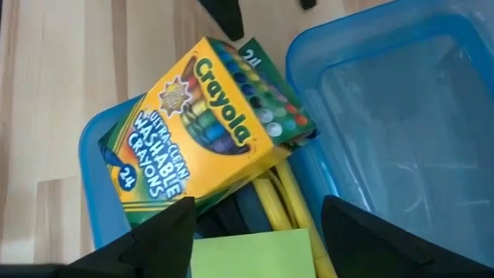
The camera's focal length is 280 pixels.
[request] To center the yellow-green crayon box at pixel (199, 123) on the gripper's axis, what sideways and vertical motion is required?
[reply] I'd say 3cm to the left and 2cm up.
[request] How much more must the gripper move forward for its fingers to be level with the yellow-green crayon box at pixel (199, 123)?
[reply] Approx. 5cm.
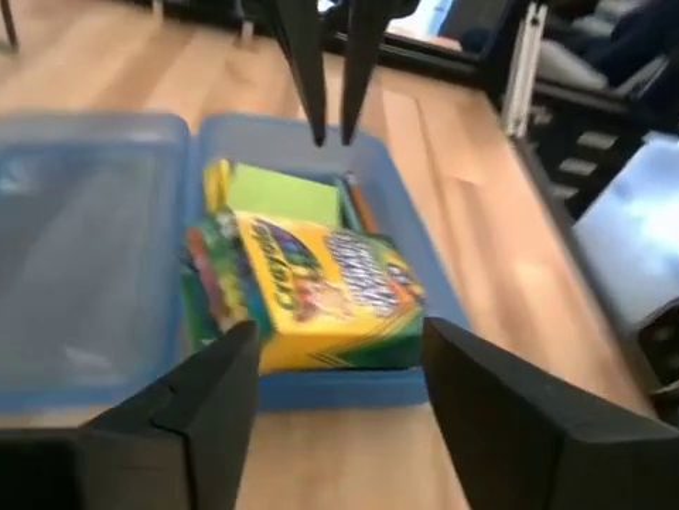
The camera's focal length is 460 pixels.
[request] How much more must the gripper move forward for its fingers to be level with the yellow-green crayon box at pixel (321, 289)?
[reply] Approx. 8cm.
